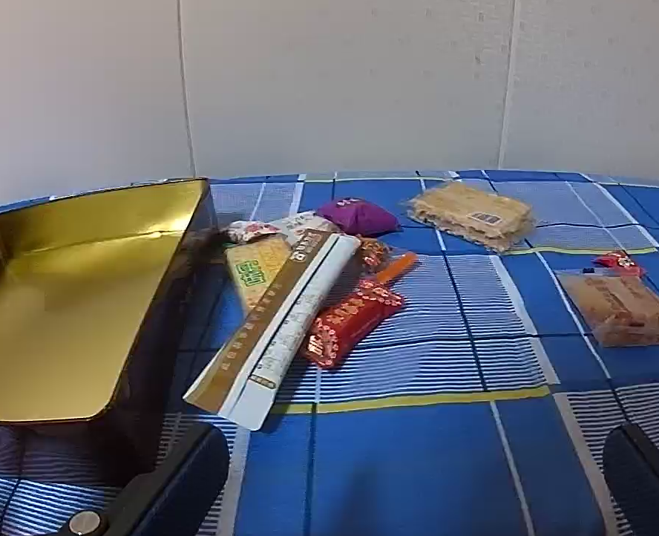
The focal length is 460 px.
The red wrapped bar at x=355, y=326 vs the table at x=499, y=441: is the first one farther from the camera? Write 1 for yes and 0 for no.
1

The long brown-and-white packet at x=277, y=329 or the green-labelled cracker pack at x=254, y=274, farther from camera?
green-labelled cracker pack

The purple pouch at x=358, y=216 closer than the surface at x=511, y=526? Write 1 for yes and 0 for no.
0

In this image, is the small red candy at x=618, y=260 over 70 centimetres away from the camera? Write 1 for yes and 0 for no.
0

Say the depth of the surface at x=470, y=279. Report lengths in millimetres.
334

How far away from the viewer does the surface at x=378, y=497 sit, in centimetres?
19.1

